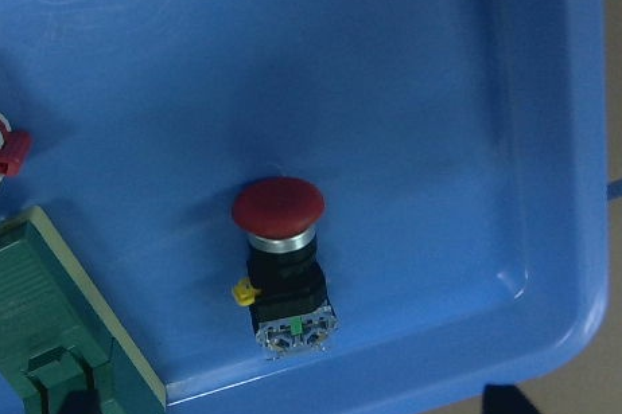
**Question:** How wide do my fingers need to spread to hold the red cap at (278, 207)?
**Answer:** Roughly 0.034 m.

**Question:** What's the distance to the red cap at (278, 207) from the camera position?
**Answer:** Roughly 0.237 m.

